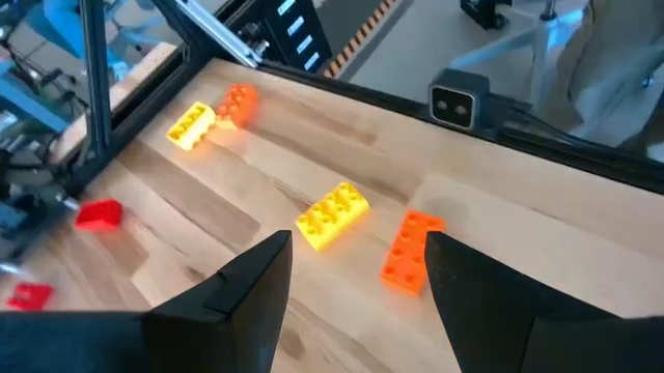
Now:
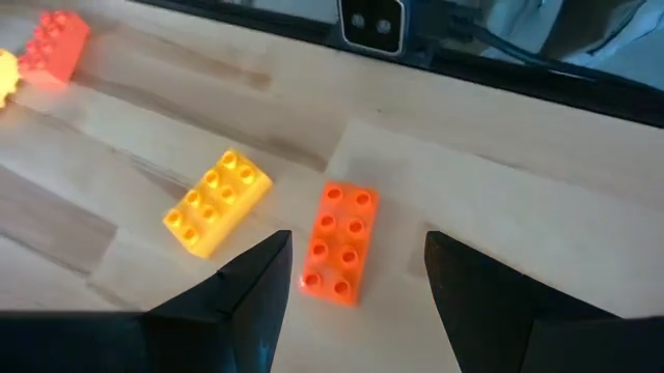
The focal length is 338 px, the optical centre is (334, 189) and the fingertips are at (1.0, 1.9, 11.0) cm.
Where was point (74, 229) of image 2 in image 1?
[233, 222]
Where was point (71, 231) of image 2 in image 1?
[230, 223]
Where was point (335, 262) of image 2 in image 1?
[408, 262]
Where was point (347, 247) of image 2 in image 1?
[417, 253]
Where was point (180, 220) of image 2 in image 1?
[306, 221]
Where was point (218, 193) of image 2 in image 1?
[333, 208]
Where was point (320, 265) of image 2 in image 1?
[397, 262]
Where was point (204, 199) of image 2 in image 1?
[324, 210]
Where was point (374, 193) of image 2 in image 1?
[440, 221]
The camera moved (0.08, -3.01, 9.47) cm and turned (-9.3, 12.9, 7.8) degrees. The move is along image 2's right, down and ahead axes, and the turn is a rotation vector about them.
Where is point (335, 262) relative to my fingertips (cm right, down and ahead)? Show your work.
Match in image 1: (408, 262)
Lens distortion: small
Corrected for the turn = (408, 262) rotated by (9.3, -12.9, -7.8) degrees = (335, 200)
Disparity in y = 200 - 262 = -62 px
Pixels from centre = 200 - 189 = 11 px
Depth = (focal length * move down - pixels from centre * move ahead) / disparity = (338 * (-3.01) - 11 * 9.47) / (-62) = (-1017.38 - 104.17) / (-62) = -1121.55 / (-62) = 18.1 cm
Right of the camera = (x - centre x) * depth / focal length = (335 - 334) * 18.1 / 338 = 0.1 cm
Down from the camera = (y - centre y) * depth / focal length = (262 - 189) * 18.1 / 338 = 3.9 cm
Offset = (right, down, depth) - fingertips = (0.1, 3.9, 18.1) - (1.0, 1.9, 11.0) = (-0.9, 2.0, 7.1) cm
Would closing now pinch that exact spot? no
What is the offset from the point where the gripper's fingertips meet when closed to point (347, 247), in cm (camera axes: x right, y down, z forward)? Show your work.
Match in image 1: (417, 253)
Lens distortion: small
Corrected for the turn = (417, 253) rotated by (9.3, -12.9, -7.8) degrees = (343, 190)
Disparity in y = 190 - 247 = -57 px
Pixels from centre = 190 - 189 = 1 px
Depth = (focal length * move down - pixels from centre * move ahead) / disparity = (338 * (-3.01) - 1 * 9.47) / (-57) = (-1017.38 - 9.47) / (-57) = -1026.85 / (-57) = 18.0 cm
Right of the camera = (x - centre x) * depth / focal length = (347 - 334) * 18.0 / 338 = 0.7 cm
Down from the camera = (y - centre y) * depth / focal length = (247 - 189) * 18.0 / 338 = 3.1 cm
Offset = (right, down, depth) - fingertips = (0.7, 3.1, 18.0) - (1.0, 1.9, 11.0) = (-0.3, 1.2, 7.0) cm
Would closing now pinch that exact spot? no
